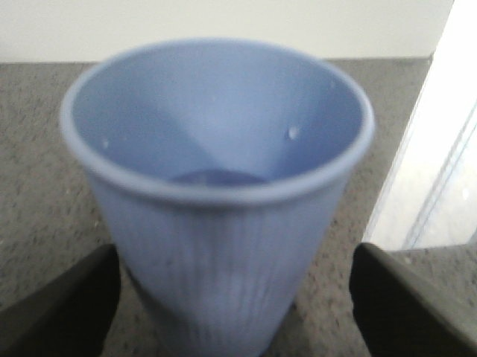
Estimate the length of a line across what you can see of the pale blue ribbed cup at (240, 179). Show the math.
Real size ≈ 7.5 cm
Endpoints: (114, 240), (372, 117)
Apparent size = √((372 − 114)² + (240 − 117)²) = 286 px
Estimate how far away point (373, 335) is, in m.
0.10
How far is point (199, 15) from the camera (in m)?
0.35
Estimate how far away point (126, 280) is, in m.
0.11
